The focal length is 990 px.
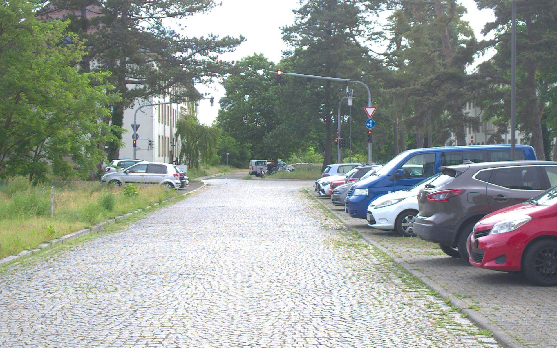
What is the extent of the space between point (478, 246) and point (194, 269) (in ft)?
13.0

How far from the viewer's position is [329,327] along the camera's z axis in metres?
9.36

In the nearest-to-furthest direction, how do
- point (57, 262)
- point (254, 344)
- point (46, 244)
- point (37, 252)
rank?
point (254, 344), point (57, 262), point (37, 252), point (46, 244)

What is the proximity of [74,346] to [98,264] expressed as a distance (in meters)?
6.92

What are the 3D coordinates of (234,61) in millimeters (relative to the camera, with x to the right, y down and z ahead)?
(-2795, -7201, 66243)

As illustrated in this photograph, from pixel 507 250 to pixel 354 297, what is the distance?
2296 millimetres

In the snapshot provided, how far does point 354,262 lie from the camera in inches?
619

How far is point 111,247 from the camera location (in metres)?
18.0

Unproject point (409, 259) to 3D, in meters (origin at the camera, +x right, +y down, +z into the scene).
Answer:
(2.21, 1.48, 16.49)

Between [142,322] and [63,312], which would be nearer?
[142,322]

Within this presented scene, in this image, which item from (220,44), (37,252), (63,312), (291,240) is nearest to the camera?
(63,312)

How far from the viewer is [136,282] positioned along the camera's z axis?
12.7 metres

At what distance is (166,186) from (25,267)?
1141 inches

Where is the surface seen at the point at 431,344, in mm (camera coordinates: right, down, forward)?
(1343, 1500, 8596)

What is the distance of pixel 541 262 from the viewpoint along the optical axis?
40.6ft

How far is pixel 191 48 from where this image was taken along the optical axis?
68.7 metres

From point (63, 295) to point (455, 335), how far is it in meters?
4.77

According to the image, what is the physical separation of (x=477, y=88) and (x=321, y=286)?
121ft

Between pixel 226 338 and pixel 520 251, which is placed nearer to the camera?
pixel 226 338

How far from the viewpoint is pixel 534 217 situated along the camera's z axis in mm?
12547

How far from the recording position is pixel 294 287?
12.1 meters

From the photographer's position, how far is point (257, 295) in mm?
11398

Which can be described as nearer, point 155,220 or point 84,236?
point 84,236
